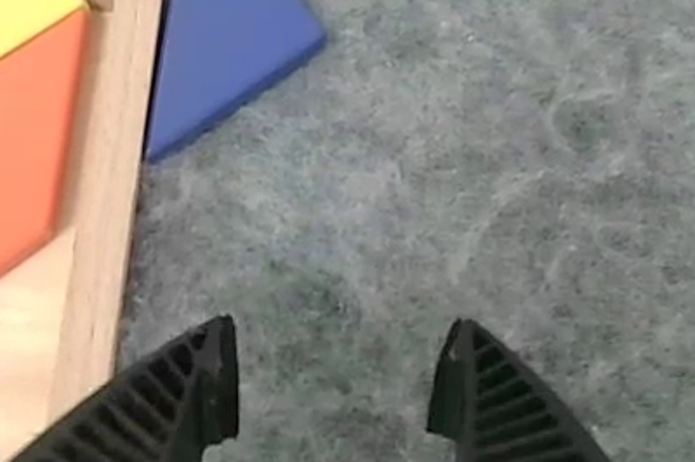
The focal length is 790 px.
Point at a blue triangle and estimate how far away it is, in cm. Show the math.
Location: (240, 32)
Opposite edges: (165, 17), (321, 47)
Apparent size = sqrt((321 - 165)**2 + (47 - 17)**2) = 159 px
True size ~ 3.4 cm
Distance = focal length * true size / apparent size = 790 * 3.4 / 159 = 16.9 cm
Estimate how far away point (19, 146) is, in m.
0.157
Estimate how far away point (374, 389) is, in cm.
16.3
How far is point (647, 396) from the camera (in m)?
0.171
